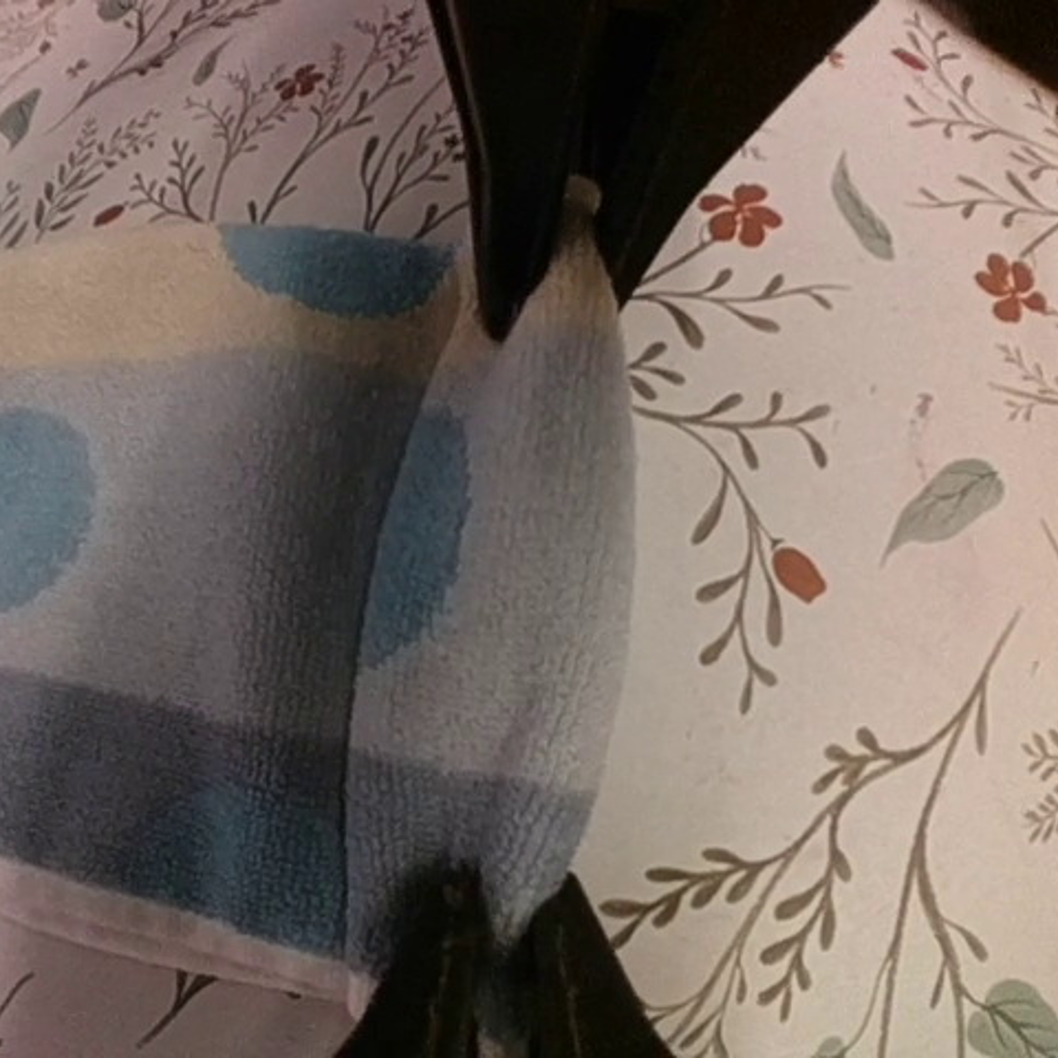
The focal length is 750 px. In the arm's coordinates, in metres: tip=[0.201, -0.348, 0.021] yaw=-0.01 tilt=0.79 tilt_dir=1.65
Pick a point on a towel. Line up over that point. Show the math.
Towel: pixel (217, 567)
Where the gripper would land: (505, 899)
Gap right in the picture ≈ -0.051 m
Gap up in the picture ≈ 0.050 m
Picture right, in the arm's axes = (cos(yaw), sin(yaw)) = (cos(-0.01), sin(-0.01)) = (1.000, -0.010)
Picture up, in the arm's axes = (-sin(yaw), cos(yaw)) = (0.010, 1.000)
Move = gap right × picture right + gap up × picture up = -0.051 × (1.000, -0.010) + 0.050 × (0.010, 1.000) = (-0.050, 0.051) m
Goal = tip + move = (0.201, -0.348) + (-0.050, 0.051) = (0.151, -0.297) m
Length of the move = √((-0.050)² + 0.051²) = 0.071 m
Lined up to begin with (within 0.02 m)? 0.071 ≥ 0.02, so no
